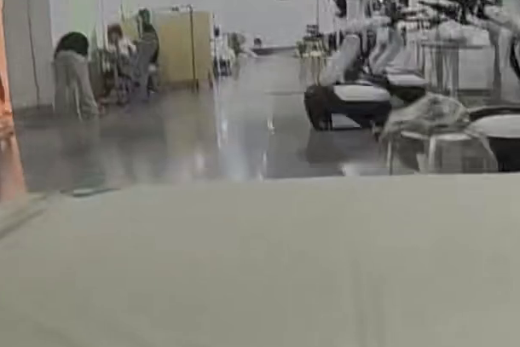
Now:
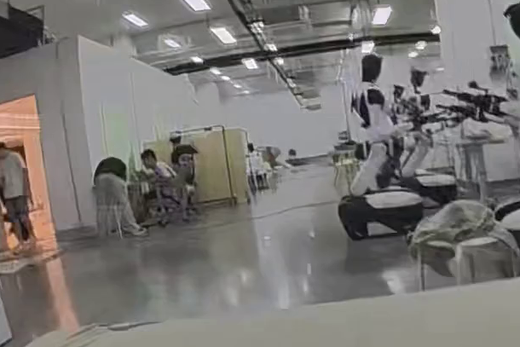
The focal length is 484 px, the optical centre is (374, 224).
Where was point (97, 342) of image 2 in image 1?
[56, 207]
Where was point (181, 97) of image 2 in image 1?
out of view
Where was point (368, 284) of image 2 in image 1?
[329, 173]
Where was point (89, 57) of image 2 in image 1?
out of view
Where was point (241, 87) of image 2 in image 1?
out of view
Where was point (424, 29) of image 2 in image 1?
out of view
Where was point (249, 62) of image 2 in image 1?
out of view
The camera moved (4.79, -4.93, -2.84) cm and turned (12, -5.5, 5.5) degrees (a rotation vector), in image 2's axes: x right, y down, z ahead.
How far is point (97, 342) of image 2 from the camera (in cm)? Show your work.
In image 1: (56, 207)
Lens distortion: too large to triangulate
Depth by eye ~ 100.3 cm
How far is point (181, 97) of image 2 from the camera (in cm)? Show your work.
In image 1: out of view, so can't triangulate
Depth by eye ~ 750.5 cm
